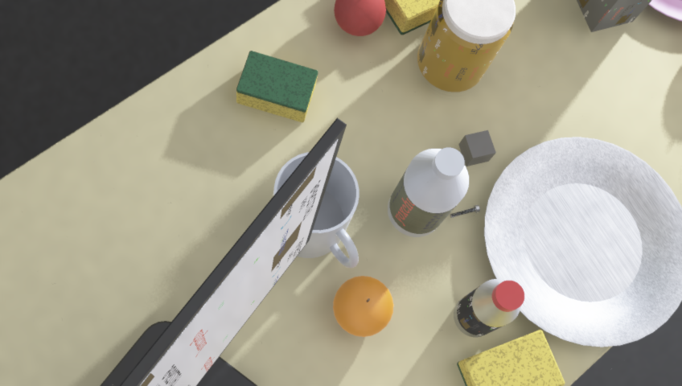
The distance from the camera to the bottle seen at (428, 191) is 32.5 inches.
The estimated distance from the jar seen at (464, 41) to the sponge seen at (276, 86) is 8.8 inches.
Seen from the camera, point (465, 27) lies at a depth of 34.7 inches.
